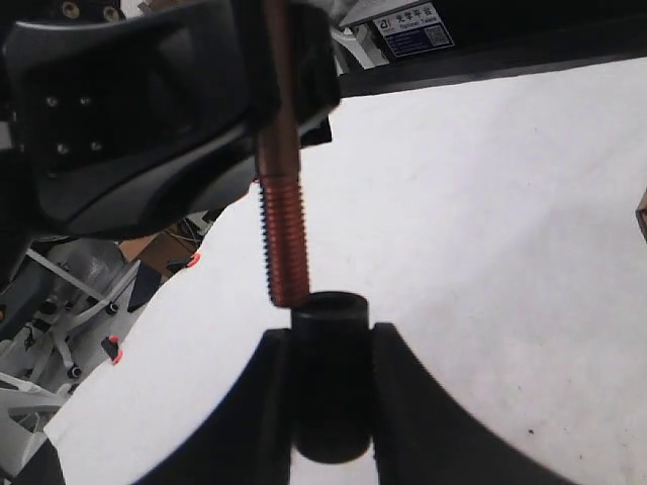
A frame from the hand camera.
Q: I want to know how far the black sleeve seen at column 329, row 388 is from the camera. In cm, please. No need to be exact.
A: 10 cm
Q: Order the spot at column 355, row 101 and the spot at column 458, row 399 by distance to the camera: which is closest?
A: the spot at column 458, row 399
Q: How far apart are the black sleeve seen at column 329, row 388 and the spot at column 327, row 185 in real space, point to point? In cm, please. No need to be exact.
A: 52 cm
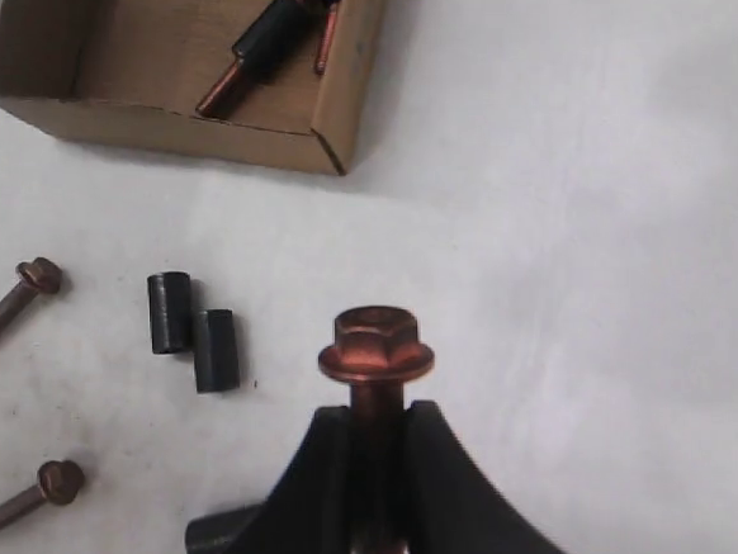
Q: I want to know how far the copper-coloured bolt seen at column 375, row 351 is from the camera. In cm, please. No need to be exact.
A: 10 cm
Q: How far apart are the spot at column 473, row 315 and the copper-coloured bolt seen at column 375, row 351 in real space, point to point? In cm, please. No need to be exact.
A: 16 cm
